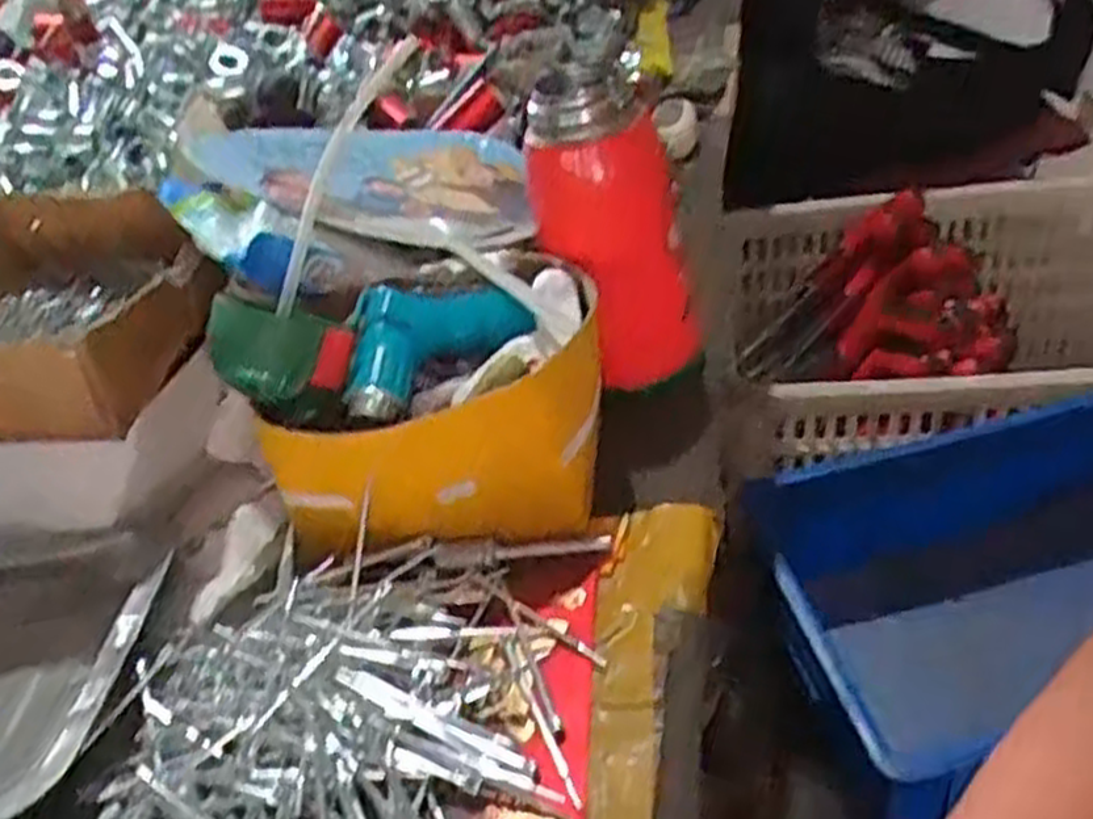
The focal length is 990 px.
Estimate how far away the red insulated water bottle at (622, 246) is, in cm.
54.8
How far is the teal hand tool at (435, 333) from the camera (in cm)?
49.8
